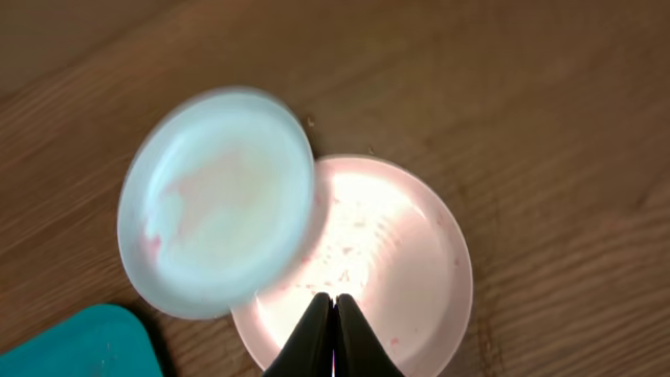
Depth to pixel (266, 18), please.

The depth is 34.5 cm.

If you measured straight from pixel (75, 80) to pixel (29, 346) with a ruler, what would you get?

It comes to 26.5 cm.

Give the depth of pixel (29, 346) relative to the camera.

Around 29.8 cm.

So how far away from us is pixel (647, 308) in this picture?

Somewhere near 24.5 cm.

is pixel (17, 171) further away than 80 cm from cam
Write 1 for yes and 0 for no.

0

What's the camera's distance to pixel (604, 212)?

Roughly 26.2 cm from the viewpoint.

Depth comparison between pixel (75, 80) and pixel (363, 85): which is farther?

Pixel (75, 80) sits farther back.

